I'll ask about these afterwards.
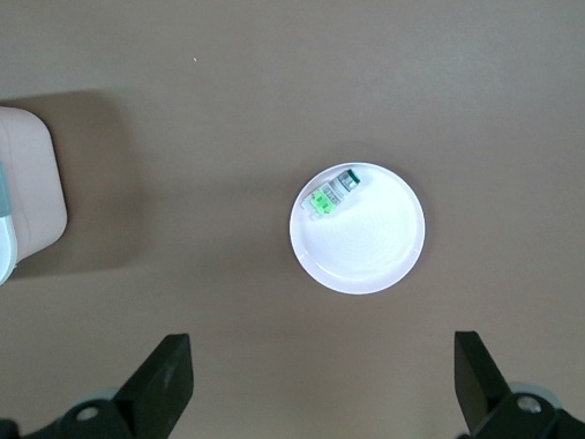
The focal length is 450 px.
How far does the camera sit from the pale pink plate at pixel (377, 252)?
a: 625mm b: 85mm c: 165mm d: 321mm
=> a
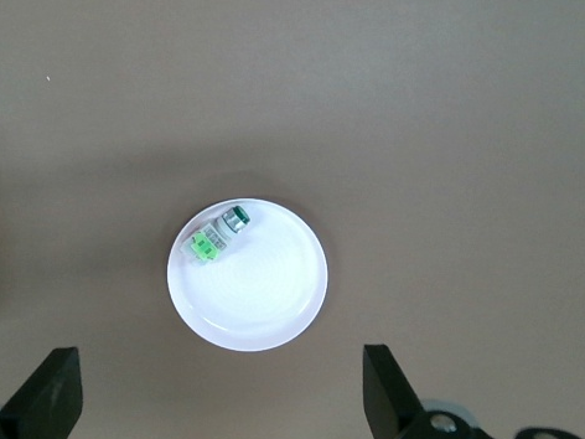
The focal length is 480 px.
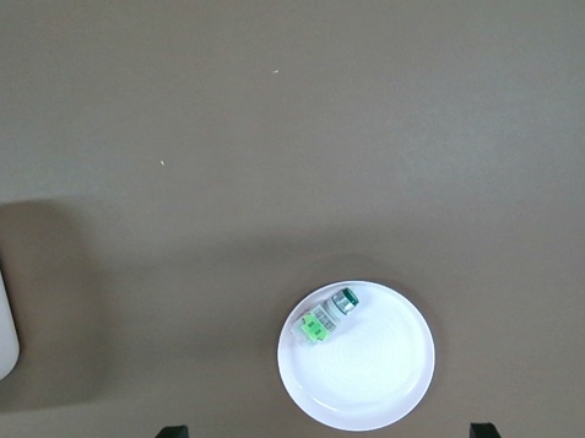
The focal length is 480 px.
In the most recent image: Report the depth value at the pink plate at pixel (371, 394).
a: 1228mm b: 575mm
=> b
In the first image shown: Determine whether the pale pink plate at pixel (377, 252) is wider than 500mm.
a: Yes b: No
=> b
